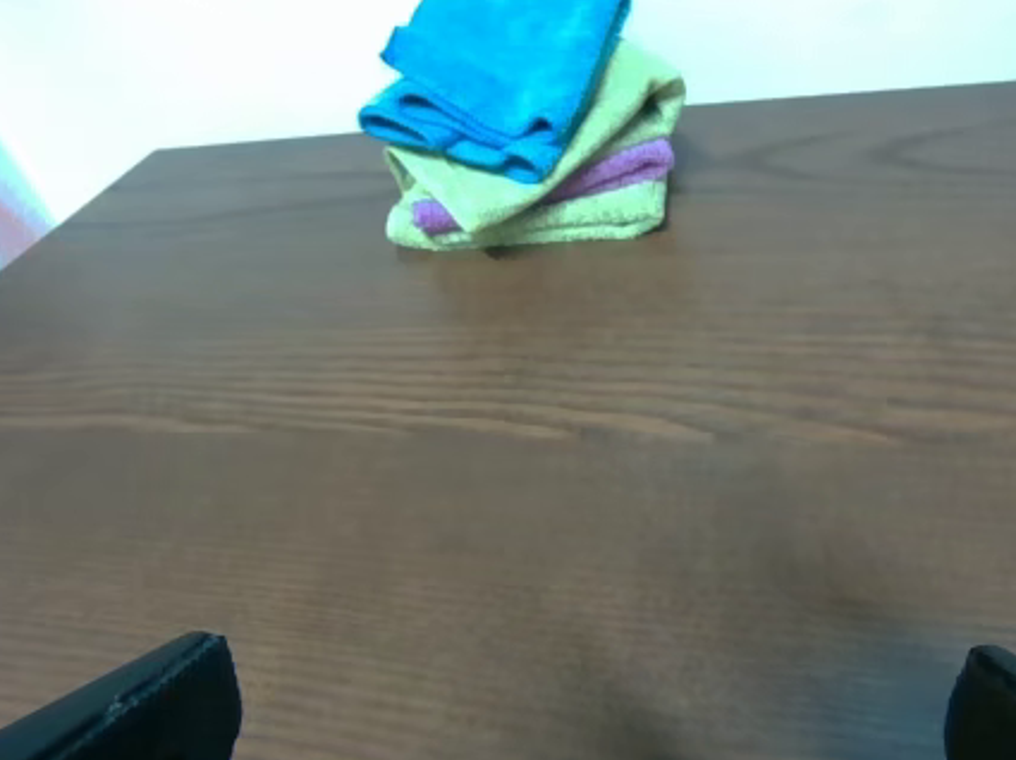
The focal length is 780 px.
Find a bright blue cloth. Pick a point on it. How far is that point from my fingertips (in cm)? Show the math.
Where the fingertips would meet: at (580, 680), depth: about 9.5 cm
Bright blue cloth: at (498, 53), depth: about 43.0 cm
Ahead = object depth - fingertip depth = 43.0 - 9.5 = 33.5 cm
Right of the fingertips: about -4.9 cm
Down from the fingertips: about -22.9 cm
Straight-line distance = sqrt(ahead^2 + right^2 + down^2) = sqrt(33.5^2 + (-4.9)^2 + (-22.9)^2) = 40.9 cm
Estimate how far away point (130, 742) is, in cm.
7.5
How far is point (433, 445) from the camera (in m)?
0.345
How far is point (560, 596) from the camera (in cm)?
27.7
